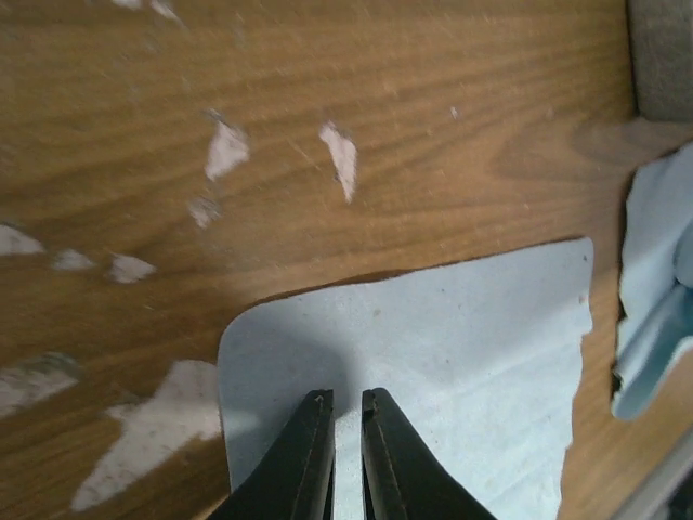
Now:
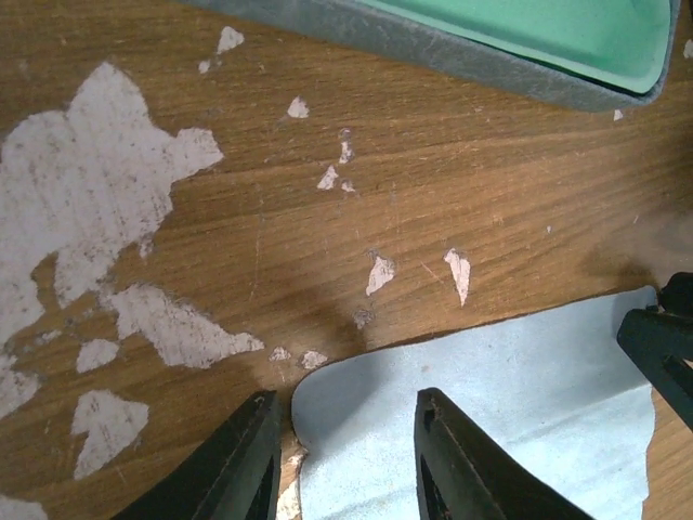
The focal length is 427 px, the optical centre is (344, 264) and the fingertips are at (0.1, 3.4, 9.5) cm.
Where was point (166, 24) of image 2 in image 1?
out of view
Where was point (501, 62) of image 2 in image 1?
out of view
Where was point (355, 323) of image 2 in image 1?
[193, 218]
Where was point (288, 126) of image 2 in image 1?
out of view
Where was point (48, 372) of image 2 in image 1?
out of view
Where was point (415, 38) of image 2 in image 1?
out of view
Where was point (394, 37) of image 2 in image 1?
out of view
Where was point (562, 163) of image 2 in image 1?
[469, 27]
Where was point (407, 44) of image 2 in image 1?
out of view
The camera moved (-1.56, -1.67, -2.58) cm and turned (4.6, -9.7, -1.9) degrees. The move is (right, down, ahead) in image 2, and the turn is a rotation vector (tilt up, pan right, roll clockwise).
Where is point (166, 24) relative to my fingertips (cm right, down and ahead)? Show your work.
In image 1: out of view, so can't triangulate
Depth by eye ~ 7.7 cm
Right of the camera = (x - centre x) * depth / focal length = (166 - 344) * 7.7 / 427 = -3.2 cm
Down from the camera = (y - centre y) * depth / focal length = (24 - 264) * 7.7 / 427 = -4.3 cm
Offset = (right, down, depth) - fingertips = (-3.2, -4.3, 7.7) - (0.1, 3.4, 9.5) = (-3.3, -7.7, -1.8) cm
Between the fingers? no
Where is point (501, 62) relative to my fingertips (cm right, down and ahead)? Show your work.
In image 1: out of view, so can't triangulate
Depth by eye ~ 8.8 cm
Right of the camera = (x - centre x) * depth / focal length = (501 - 344) * 8.8 / 427 = 3.2 cm
Down from the camera = (y - centre y) * depth / focal length = (62 - 264) * 8.8 / 427 = -4.2 cm
Offset = (right, down, depth) - fingertips = (3.2, -4.2, 8.8) - (0.1, 3.4, 9.5) = (3.1, -7.6, -0.7) cm
Between the fingers? no
